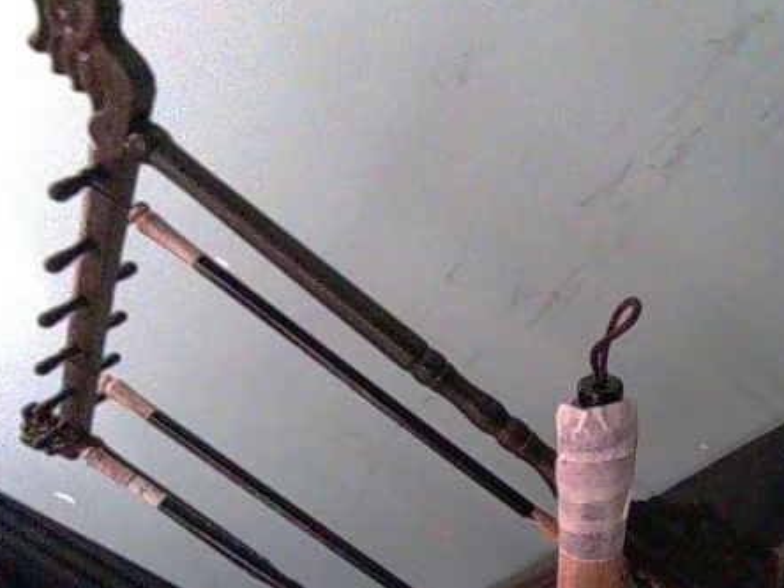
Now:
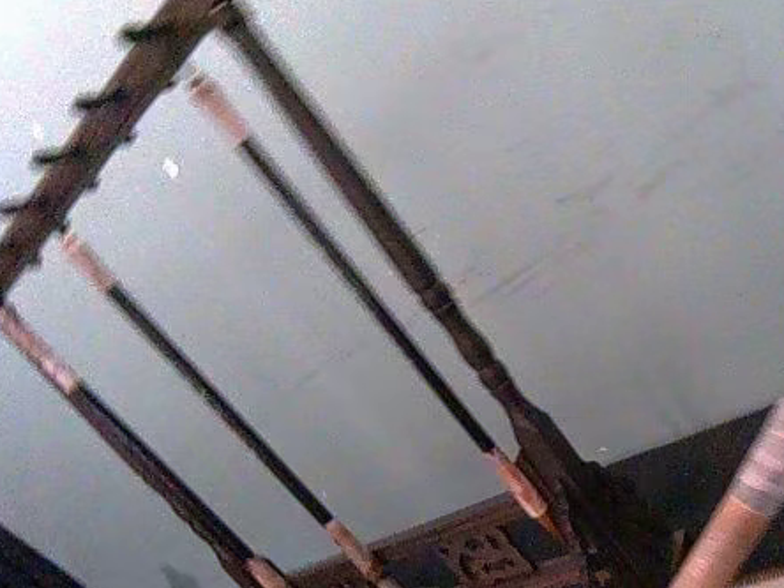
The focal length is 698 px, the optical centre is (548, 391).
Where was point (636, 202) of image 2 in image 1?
[664, 183]
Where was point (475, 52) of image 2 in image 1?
[453, 72]
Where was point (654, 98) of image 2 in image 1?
[651, 65]
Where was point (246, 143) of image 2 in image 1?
[202, 260]
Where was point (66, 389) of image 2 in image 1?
[153, 504]
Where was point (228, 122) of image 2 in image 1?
[178, 244]
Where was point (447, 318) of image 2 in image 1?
[445, 388]
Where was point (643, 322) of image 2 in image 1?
[708, 308]
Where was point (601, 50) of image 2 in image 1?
[579, 31]
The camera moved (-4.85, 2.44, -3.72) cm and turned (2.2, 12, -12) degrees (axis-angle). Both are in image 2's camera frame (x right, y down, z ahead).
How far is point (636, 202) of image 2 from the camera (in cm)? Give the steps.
Match in image 1: (664, 183)
Lens distortion: small
Without the rotation = (664, 183) rotated by (-2.2, -12, 12) degrees = (554, 228)
Disparity in x = 554 - 636 = -82 px
Pixels from centre = 554 - 548 = 6 px
Depth = (focal length * move right - pixels from centre * move ahead) / disparity = (698 * (-4.85) - 6 * (-3.72)) / (-82) = (-3385.3 - (-22.32)) / (-82) = -3362.98 / (-82) = 41.0 cm
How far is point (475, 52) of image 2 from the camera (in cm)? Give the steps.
Match in image 1: (453, 72)
Lens distortion: small
Without the rotation = (453, 72) rotated by (-2.2, -12, 12) degrees = (371, 63)
Disparity in x = 371 - 475 = -104 px
Pixels from centre = 371 - 548 = -177 px
Depth = (focal length * move right - pixels from centre * move ahead) / disparity = (698 * (-4.85) - (-177) * (-3.72)) / (-104) = (-3385.3 - 658.44) / (-104) = -4043.74 / (-104) = 38.9 cm
